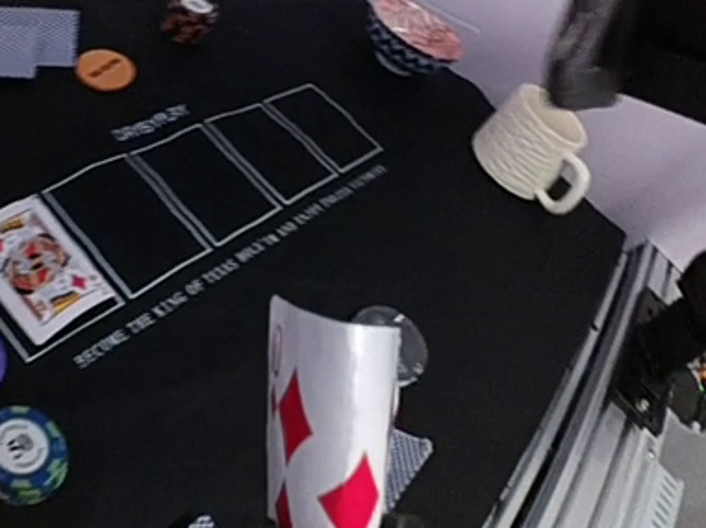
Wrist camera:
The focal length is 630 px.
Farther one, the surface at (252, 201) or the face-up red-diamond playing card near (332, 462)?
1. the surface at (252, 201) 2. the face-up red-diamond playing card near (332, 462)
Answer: 1
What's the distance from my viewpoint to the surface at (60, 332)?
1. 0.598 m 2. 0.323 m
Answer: 2
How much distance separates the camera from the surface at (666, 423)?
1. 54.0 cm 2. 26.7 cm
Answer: 1
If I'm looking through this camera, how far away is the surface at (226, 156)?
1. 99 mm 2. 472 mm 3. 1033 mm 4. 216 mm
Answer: 2
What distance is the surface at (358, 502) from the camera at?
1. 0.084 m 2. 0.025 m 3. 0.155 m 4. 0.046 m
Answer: 1
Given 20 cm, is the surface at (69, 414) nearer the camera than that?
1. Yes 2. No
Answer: 2
